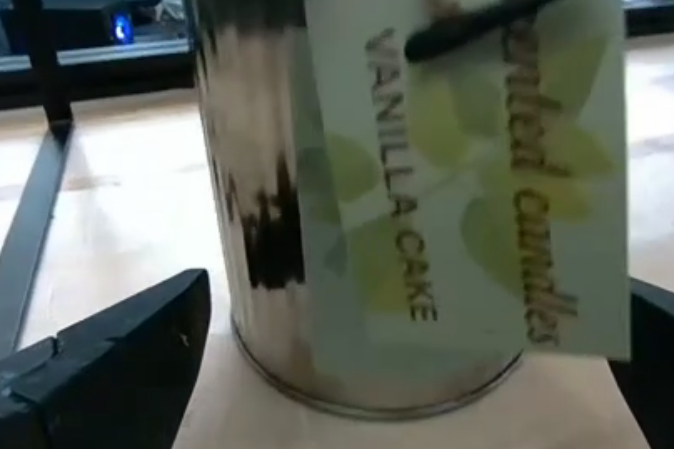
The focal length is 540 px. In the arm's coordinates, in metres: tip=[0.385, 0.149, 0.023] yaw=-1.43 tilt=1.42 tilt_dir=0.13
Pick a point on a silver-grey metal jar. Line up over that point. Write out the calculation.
Silver-grey metal jar: at (247, 59)
Going straight down, the gripper lands at: (394, 378)
Error right in the picture: about -0.030 m
Error up in the picture: about -0.003 m
Picture right, in the arm's axes = (cos(yaw), sin(yaw)) = (cos(-1.43), sin(-1.43)) = (0.140, -0.990)
Picture up, in the arm's axes = (-sin(yaw), cos(yaw)) = (0.990, 0.140)
Move = error right * picture right + error up * picture up = -0.030 * (0.140, -0.990) + (-0.003) * (0.990, 0.140) = (-0.007, 0.029) m
Goal = tip + move = (0.385, 0.149) + (-0.007, 0.029) = (0.378, 0.178) m
Distance to move = sqrt((-0.007)^2 + 0.029^2) = 0.030 m
Lined up before the move (within 0.02 m)? 0.030 >= 0.02, so no
